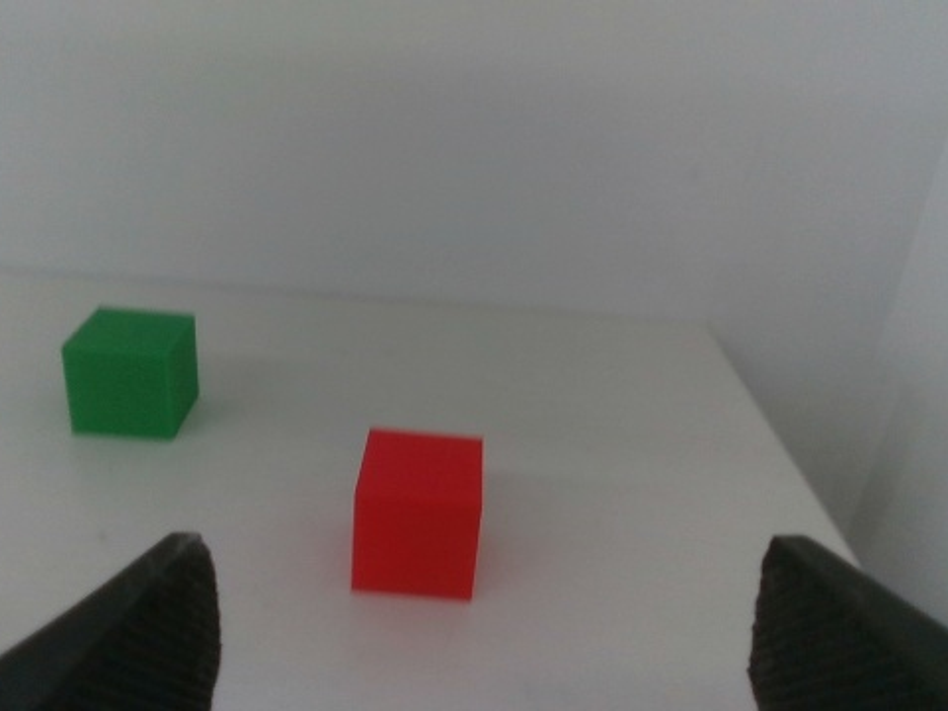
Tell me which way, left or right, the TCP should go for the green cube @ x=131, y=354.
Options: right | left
left
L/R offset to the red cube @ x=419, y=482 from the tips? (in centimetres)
Left 1.8 centimetres
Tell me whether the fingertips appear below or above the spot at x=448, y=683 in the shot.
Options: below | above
above
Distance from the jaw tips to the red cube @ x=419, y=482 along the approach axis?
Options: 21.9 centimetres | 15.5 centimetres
21.9 centimetres
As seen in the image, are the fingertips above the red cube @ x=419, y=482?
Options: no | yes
no
